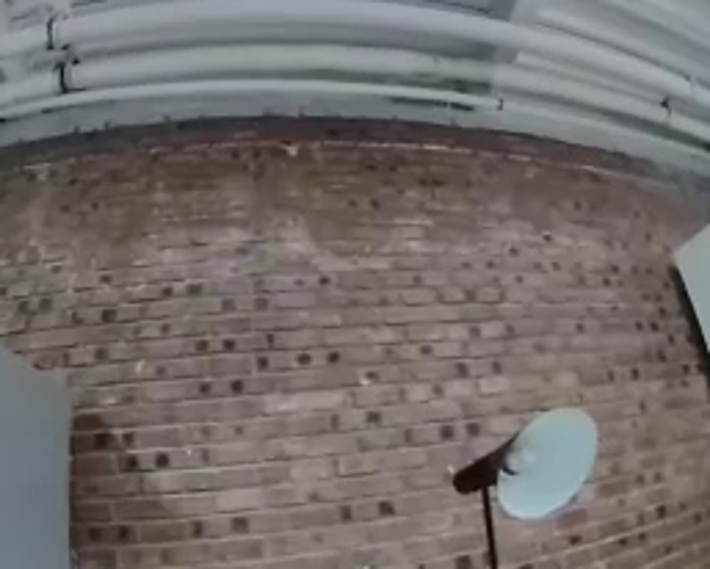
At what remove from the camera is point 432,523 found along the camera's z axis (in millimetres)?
913

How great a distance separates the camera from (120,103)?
1429 mm

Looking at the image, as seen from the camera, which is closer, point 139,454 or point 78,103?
point 139,454

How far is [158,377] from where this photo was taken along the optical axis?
1014 mm

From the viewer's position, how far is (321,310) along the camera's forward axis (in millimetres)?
1173

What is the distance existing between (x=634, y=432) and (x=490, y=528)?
2.909 ft

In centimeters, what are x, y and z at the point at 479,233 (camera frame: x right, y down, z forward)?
(41.9, -18.2, 140.3)

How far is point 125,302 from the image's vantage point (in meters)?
1.11

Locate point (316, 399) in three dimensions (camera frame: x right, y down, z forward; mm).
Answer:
(-102, 292, 1041)

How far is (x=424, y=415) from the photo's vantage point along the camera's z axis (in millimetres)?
1056

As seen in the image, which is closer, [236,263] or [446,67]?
[236,263]

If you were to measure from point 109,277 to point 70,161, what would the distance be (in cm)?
55.8

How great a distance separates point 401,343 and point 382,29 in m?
1.00

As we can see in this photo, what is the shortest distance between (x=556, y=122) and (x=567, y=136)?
99 millimetres

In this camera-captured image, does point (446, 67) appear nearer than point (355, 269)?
No

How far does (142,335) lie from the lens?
1.06m

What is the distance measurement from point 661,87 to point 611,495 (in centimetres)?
161.6

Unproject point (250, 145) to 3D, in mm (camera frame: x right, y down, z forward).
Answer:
(-365, -495, 1464)

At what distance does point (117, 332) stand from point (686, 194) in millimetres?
2493

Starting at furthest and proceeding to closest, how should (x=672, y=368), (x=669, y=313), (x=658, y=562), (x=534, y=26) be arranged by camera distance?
1. (x=534, y=26)
2. (x=669, y=313)
3. (x=672, y=368)
4. (x=658, y=562)

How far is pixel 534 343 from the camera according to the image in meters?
1.22

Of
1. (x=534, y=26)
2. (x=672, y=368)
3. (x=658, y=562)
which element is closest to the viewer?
(x=658, y=562)

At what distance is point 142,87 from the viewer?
1292 millimetres
